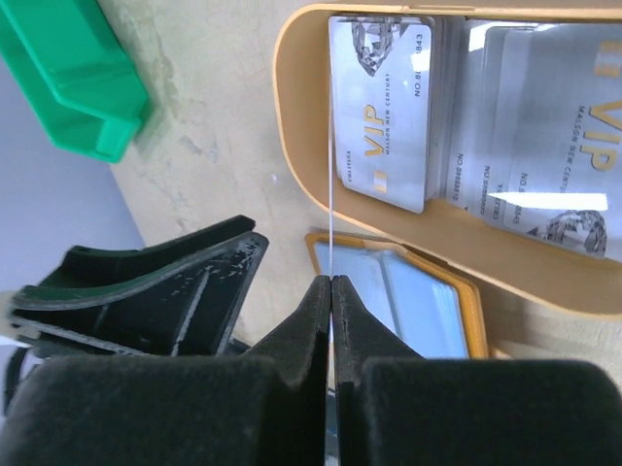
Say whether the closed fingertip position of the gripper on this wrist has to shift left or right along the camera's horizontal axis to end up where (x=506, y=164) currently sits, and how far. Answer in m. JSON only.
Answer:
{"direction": "right", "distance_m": 0.077}

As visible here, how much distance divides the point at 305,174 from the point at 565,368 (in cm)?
21.1

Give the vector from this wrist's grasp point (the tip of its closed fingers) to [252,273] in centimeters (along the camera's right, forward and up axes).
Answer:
(-4.0, 8.7, -0.5)

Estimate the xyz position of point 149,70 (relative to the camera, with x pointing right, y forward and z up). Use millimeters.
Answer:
(-152, 407, 153)

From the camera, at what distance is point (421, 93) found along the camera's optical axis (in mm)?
178

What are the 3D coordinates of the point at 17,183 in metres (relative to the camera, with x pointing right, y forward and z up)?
(-0.412, 0.614, 0.070)

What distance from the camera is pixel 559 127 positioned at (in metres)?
0.155

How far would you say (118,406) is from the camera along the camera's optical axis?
0.107 feet

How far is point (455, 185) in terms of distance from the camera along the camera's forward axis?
0.199 m

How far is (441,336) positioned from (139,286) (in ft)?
0.536

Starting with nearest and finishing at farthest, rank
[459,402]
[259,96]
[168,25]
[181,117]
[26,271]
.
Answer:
1. [459,402]
2. [259,96]
3. [168,25]
4. [181,117]
5. [26,271]

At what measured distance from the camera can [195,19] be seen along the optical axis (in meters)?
0.317

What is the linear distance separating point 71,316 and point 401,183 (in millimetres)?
173

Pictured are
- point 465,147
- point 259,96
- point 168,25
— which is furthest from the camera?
point 168,25

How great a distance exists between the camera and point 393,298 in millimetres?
271

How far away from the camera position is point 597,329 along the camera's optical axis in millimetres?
190

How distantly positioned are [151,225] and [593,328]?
55.7 cm

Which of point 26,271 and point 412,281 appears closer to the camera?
point 412,281

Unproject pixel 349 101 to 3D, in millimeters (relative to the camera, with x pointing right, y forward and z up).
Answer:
(19, 210, 66)

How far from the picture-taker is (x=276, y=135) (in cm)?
30.6

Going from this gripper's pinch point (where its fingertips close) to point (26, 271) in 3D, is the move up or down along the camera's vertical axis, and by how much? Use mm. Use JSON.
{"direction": "down", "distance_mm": 38}

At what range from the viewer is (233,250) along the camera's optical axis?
0.758ft

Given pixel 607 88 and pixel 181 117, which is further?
pixel 181 117

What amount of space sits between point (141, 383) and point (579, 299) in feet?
0.538

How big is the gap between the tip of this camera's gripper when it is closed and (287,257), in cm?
22.5

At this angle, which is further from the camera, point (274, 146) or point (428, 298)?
point (274, 146)
